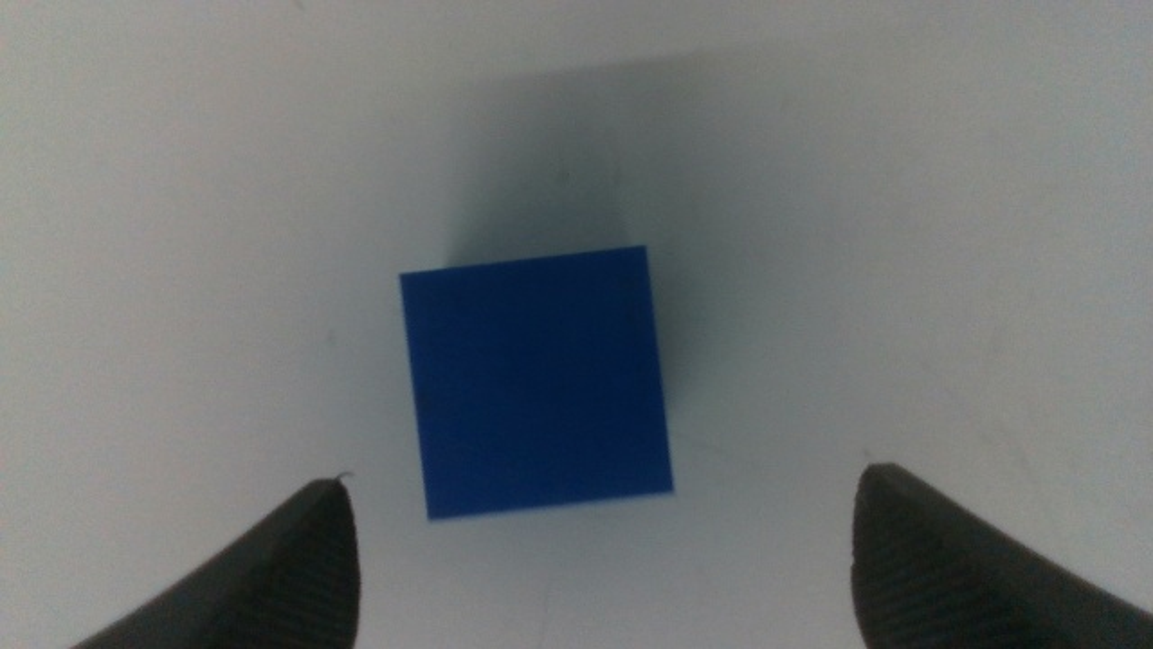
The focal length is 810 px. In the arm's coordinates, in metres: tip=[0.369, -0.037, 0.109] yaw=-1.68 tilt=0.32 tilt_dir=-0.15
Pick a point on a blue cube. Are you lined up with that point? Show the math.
Blue cube: pixel (534, 327)
Where the gripper would land: (600, 456)
Offset right in the picture ~ -0.012 m
Offset up in the picture ~ 0.027 m
Picture right, in the arm's axes = (cos(yaw), sin(yaw)) = (cos(-1.68), sin(-1.68)) = (-0.109, -0.994)
Picture up, in the arm's axes = (-sin(yaw), cos(yaw)) = (0.994, -0.109)
Move = offset right * picture right + offset up * picture up = -0.012 * (-0.109, -0.994) + 0.027 * (0.994, -0.109) = (0.028, 0.009) m
Goal = tip + move = (0.369, -0.037) + (0.028, 0.009) = (0.397, -0.028) m
Length of the move = sqrt(0.028**2 + 0.009**2) = 0.029 m
Lined up (within 0.02 m)? 0.029 >= 0.02, so no
